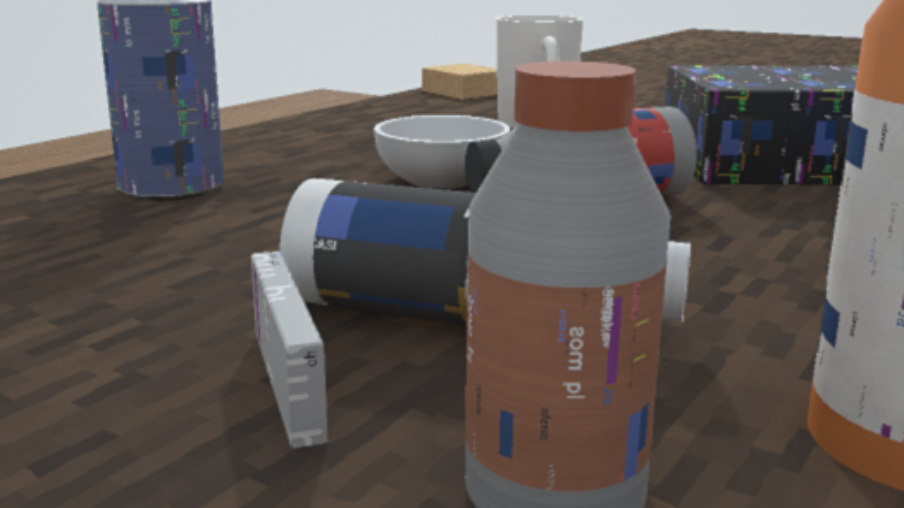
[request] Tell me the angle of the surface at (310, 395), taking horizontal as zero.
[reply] roughly 90°
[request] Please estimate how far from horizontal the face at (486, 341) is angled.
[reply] roughly 90°
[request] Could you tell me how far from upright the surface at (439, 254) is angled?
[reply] roughly 21°
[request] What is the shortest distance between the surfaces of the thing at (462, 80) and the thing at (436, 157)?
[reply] roughly 28 cm
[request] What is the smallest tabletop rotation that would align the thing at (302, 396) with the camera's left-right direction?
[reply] roughly 71°
